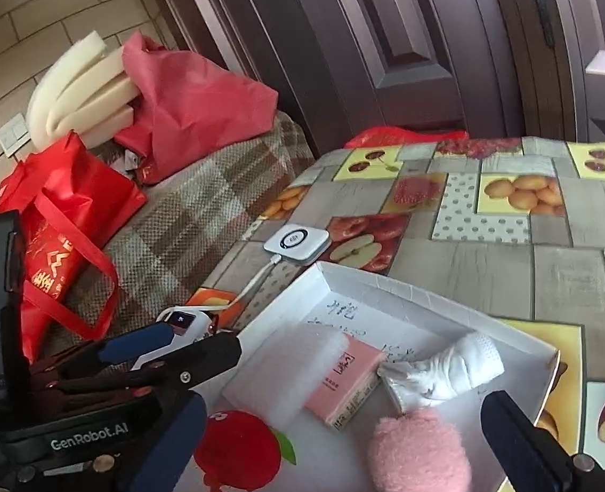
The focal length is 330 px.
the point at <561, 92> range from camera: 43.3 centimetres
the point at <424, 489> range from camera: 13.3 centimetres
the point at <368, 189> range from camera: 51.3 centimetres
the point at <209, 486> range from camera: 22.1 centimetres
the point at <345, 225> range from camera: 45.9 centimetres
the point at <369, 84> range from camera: 80.3 centimetres
